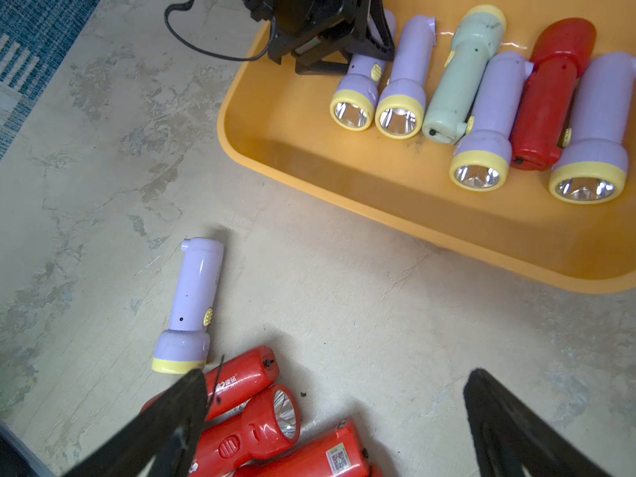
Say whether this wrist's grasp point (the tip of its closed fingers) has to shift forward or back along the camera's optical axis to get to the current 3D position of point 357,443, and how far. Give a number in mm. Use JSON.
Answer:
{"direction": "forward", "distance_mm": 117}

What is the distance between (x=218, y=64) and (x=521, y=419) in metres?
0.466

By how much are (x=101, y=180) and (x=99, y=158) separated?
3.6cm

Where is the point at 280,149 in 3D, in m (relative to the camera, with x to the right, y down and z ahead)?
(-0.043, -0.099, 0.321)

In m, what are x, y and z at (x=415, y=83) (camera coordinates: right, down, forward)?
(0.096, -0.141, 0.254)

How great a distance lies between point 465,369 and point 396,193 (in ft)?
0.530

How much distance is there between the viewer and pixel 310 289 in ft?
0.905

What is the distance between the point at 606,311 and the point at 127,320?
1.559ft

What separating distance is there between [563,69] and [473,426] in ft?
0.933

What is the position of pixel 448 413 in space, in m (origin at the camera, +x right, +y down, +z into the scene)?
(0.110, 0.136, 0.218)

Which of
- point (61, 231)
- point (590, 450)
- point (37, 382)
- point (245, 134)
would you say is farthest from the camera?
point (61, 231)

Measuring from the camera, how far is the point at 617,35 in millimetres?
216

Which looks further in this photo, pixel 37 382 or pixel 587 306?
pixel 37 382

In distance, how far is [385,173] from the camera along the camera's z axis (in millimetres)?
277

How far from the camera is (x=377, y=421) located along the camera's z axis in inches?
9.11

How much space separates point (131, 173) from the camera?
385 mm

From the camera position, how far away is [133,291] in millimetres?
337

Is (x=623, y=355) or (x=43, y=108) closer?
(x=623, y=355)

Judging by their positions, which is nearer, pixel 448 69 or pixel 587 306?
pixel 587 306

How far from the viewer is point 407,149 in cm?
27.6

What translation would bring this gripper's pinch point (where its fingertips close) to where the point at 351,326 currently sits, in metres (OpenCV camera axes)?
(0.025, 0.029, 0.161)

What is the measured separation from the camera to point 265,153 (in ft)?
1.043

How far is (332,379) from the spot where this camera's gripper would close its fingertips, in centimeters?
17.1

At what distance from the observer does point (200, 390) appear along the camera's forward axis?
0.097 m

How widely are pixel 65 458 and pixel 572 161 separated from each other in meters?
0.558

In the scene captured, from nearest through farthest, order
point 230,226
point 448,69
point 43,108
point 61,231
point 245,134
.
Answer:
1. point 448,69
2. point 245,134
3. point 230,226
4. point 61,231
5. point 43,108

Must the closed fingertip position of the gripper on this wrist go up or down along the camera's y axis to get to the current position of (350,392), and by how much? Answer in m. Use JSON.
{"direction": "down", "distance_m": 0.080}
